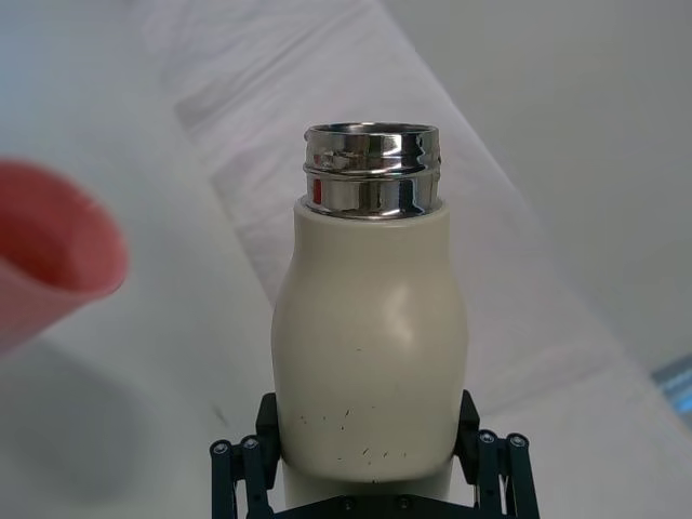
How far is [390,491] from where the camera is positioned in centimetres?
14.2

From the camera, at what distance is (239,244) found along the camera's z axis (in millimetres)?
516

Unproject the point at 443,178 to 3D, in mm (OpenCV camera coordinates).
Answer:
(115, -106, 518)

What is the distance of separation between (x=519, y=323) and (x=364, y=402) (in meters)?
0.388

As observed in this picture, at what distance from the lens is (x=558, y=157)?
69.9 centimetres

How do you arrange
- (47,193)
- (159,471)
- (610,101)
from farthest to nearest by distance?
1. (610,101)
2. (159,471)
3. (47,193)

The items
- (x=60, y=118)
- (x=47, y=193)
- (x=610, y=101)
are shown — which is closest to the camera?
(x=47, y=193)

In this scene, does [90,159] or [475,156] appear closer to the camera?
[90,159]

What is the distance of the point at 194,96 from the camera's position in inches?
25.72

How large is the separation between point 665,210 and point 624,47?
266mm

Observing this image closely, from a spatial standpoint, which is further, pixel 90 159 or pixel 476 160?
pixel 476 160

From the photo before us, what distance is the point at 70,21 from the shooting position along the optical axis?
473mm

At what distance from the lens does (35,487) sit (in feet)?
0.622

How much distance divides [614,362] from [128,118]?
0.576m

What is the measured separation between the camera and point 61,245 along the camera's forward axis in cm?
20.1

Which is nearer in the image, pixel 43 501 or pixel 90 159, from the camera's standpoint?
pixel 43 501

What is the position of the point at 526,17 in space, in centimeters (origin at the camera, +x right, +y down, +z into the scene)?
(29.8, -42.0, 71.3)

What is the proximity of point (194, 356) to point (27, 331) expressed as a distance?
6.57 inches

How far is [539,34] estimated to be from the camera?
70.7 centimetres

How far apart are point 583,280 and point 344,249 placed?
66.6cm

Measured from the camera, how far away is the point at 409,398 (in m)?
0.131

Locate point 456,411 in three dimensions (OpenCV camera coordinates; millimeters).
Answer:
(37, 51, 148)

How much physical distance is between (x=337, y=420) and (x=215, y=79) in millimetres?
640
